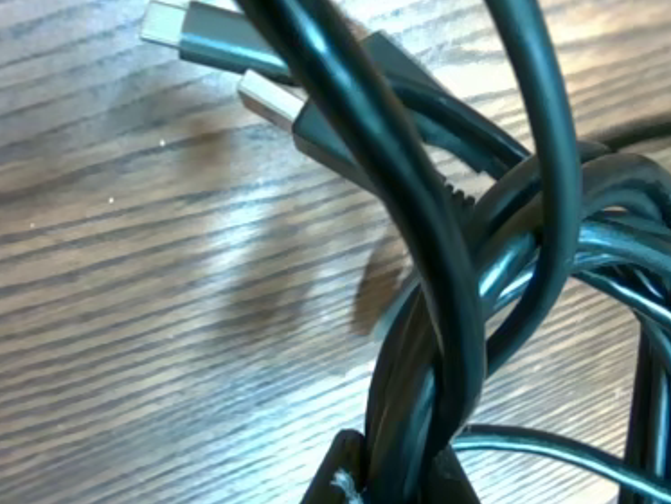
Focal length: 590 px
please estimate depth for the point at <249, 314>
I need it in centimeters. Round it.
17

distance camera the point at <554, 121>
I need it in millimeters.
73

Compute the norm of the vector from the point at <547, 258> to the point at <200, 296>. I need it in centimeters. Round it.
10

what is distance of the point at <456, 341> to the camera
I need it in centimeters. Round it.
7

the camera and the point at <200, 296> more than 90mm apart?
yep

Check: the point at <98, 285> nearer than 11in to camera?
yep

